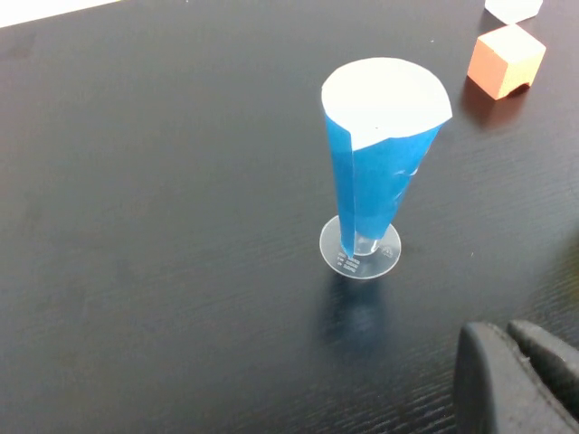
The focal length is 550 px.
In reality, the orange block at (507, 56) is 5.9 cm wide.
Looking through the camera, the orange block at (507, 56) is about 41.7 cm away.
